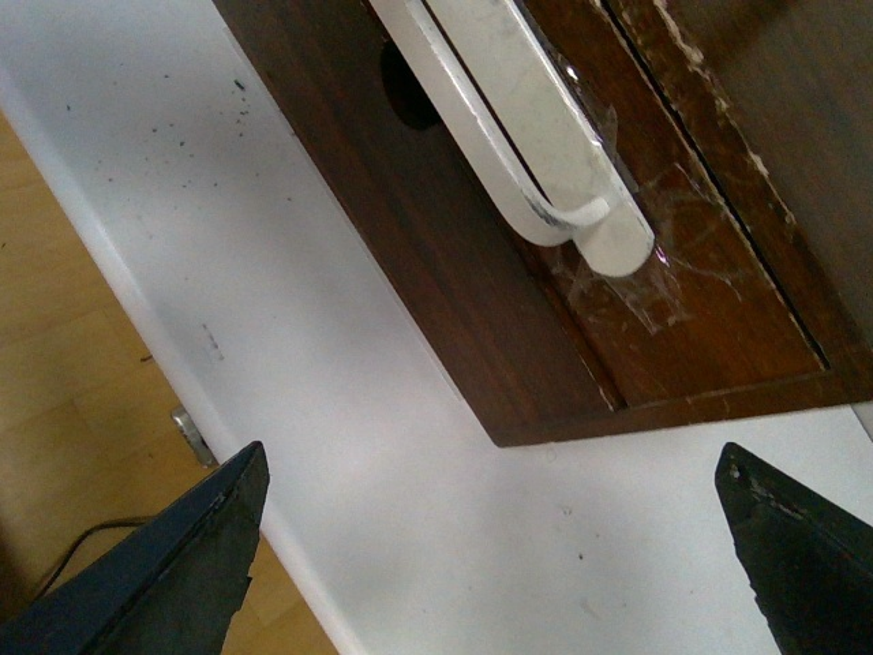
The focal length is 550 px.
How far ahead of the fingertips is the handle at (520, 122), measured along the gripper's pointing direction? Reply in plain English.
In the pointing direction, the distance still to close between the jaws and the handle at (520, 122) is 4.9 inches.
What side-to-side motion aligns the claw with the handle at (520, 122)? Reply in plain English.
Compared with the fingertips, the handle at (520, 122) sits off to the side by 0.8 inches to the right.
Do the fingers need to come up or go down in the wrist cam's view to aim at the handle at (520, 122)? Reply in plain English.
For the jaws to point directly at the handle at (520, 122), the camera frame direction is up.
